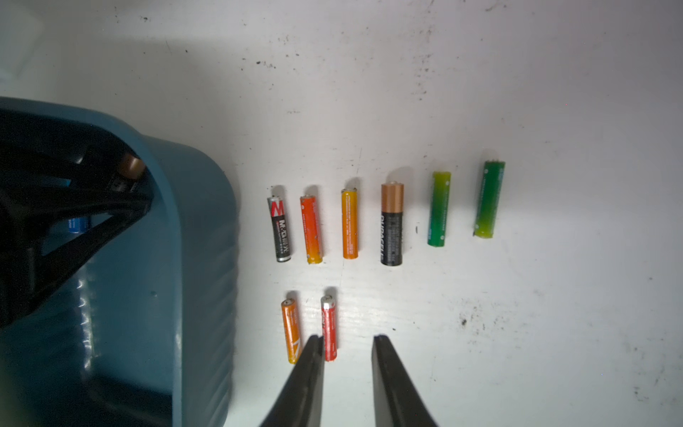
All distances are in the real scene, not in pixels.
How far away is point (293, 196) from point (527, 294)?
163mm

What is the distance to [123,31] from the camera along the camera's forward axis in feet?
0.54

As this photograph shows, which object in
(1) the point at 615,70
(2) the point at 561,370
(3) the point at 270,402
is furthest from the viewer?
(3) the point at 270,402

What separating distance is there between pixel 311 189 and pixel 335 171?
0.064ft

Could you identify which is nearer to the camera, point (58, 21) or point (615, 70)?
point (615, 70)

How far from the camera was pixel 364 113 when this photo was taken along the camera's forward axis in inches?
5.93

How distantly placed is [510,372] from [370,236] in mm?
129

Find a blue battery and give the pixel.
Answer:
[77,224]

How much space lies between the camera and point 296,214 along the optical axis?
0.543 ft

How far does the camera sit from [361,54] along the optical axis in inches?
5.74

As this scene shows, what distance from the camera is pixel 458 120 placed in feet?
0.47

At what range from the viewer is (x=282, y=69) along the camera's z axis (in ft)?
0.50

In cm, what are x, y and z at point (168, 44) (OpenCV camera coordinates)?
(-11.6, -10.6, 16.1)

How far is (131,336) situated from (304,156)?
204mm

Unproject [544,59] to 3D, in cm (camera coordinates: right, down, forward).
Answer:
(11.4, -8.0, 13.4)

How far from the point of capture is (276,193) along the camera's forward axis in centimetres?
16.6

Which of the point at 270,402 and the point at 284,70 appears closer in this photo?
the point at 284,70

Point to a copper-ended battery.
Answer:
(131, 165)

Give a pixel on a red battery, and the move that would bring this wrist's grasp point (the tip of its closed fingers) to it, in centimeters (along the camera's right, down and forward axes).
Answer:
(328, 327), offset (-0.9, 2.3, 7.1)

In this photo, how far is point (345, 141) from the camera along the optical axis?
0.15 m
